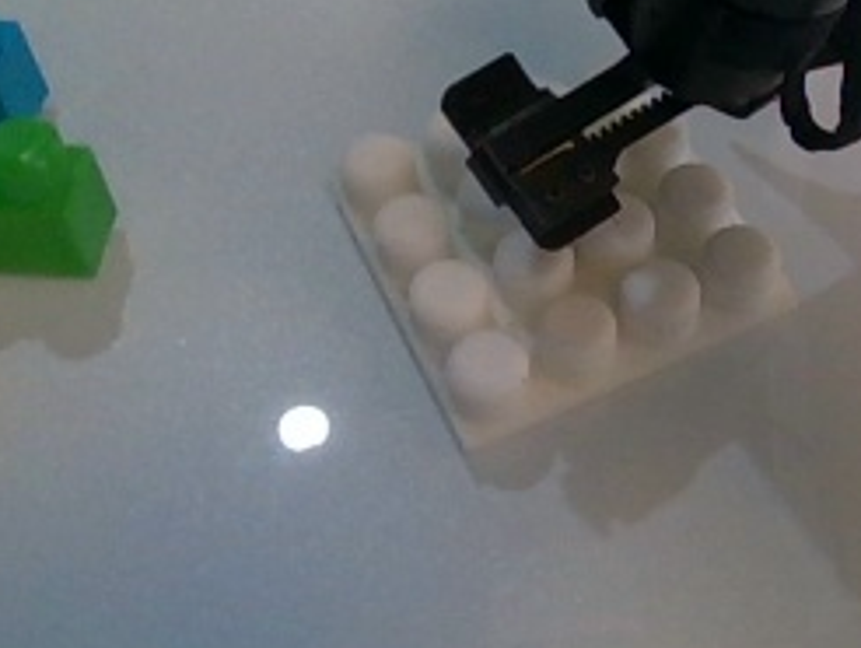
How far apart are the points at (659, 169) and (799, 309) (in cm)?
7.1
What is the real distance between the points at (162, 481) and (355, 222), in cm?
11.3
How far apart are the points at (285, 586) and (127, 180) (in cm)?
17.8
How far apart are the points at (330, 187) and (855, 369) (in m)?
0.210
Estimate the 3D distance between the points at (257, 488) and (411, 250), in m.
0.097
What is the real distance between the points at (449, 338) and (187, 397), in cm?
10.2
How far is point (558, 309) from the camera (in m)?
0.463
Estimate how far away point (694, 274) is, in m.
0.477
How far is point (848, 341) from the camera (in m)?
0.499
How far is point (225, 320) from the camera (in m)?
0.502
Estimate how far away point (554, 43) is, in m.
0.417
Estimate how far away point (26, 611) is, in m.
0.431
